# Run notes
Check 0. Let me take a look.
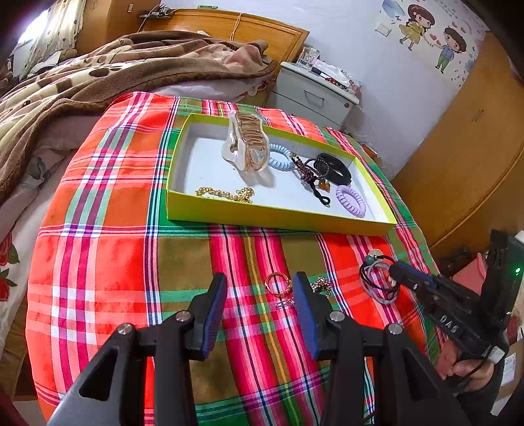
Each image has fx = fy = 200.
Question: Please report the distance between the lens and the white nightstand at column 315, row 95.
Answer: approximately 30.1 inches

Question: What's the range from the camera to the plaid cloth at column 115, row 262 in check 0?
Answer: approximately 4.7 inches

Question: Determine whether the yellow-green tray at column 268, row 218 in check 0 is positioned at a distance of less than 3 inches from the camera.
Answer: no

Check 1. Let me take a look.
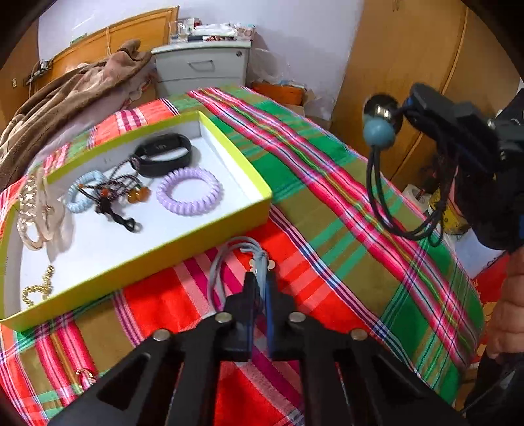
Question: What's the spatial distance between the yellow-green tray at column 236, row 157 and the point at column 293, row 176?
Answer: approximately 2.5 inches

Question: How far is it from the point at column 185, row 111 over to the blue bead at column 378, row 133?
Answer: approximately 11.0 inches

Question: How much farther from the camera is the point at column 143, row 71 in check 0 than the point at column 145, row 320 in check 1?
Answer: 9.0 inches

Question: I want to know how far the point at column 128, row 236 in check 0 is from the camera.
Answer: approximately 5.4 inches

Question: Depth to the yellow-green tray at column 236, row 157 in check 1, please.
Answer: approximately 6.2 inches

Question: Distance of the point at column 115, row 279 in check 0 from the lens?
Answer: approximately 4.5 inches

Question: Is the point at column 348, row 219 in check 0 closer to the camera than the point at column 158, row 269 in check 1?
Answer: no

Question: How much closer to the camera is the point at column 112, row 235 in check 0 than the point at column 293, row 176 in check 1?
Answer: 2.4 inches

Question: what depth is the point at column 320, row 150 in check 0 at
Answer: approximately 11.7 inches

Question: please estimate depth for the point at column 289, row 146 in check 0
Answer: approximately 11.2 inches

